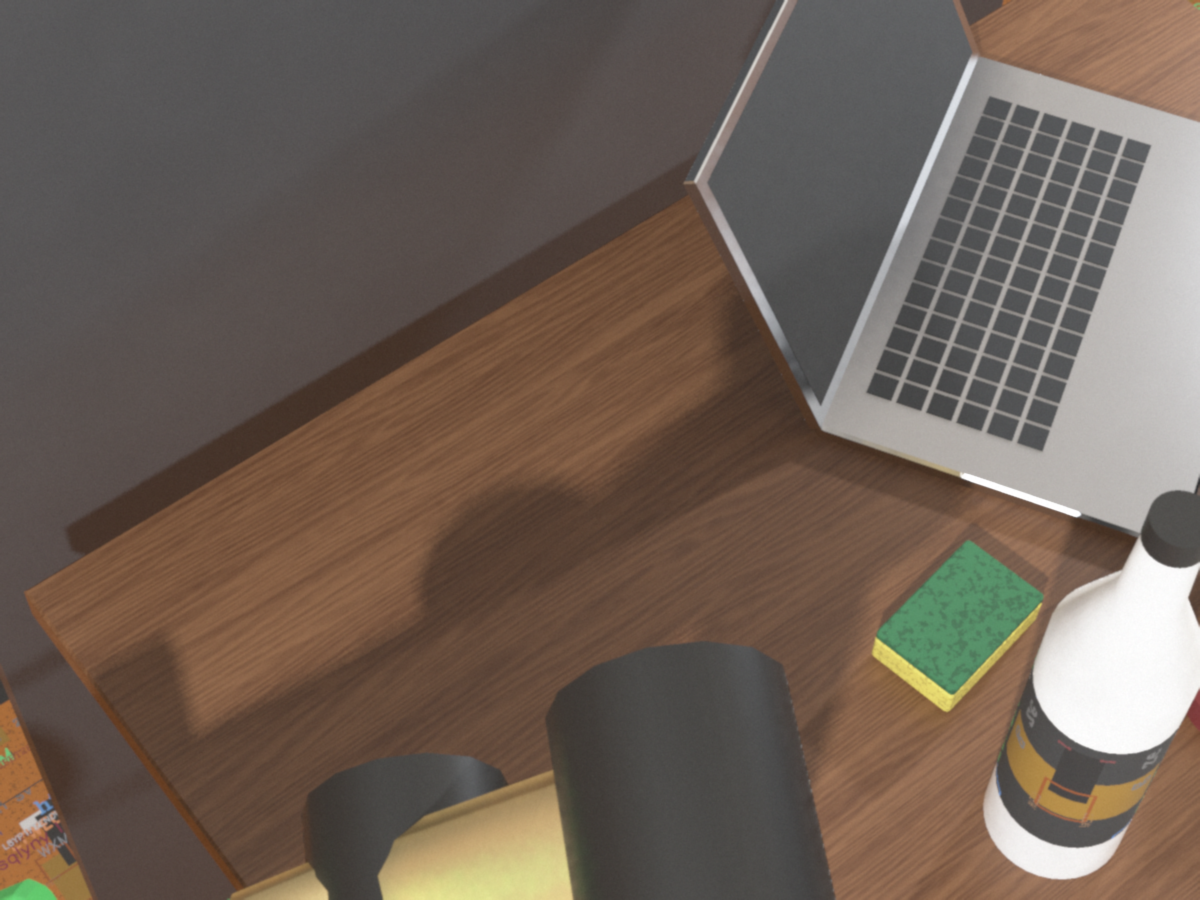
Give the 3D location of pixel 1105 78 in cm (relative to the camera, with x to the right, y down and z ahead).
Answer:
(34.4, -25.3, 153.9)

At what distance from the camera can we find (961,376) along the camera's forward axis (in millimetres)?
1380

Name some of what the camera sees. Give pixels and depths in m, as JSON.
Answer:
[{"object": "laptop", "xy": [964, 258], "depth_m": 1.432}, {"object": "bottle", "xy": [1101, 703], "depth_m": 1.057}]

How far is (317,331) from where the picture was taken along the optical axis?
1473 millimetres

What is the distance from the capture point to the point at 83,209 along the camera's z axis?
1244 mm

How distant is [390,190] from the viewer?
55.79 inches

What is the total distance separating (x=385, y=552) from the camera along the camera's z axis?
131.6 cm

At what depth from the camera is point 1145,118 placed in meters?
1.50

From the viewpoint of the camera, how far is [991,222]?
1.45 metres

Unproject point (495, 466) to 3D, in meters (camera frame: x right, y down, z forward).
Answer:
(-0.062, 0.010, 1.351)

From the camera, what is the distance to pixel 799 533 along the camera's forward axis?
1.33 m

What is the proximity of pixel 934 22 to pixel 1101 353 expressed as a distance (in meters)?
0.25

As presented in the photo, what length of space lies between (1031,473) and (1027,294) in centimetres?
13.4

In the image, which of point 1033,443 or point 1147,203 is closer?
point 1033,443

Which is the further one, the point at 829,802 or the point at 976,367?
the point at 976,367

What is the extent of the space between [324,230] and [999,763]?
0.53 metres

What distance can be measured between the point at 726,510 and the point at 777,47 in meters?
0.27

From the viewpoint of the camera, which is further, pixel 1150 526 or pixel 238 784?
pixel 238 784
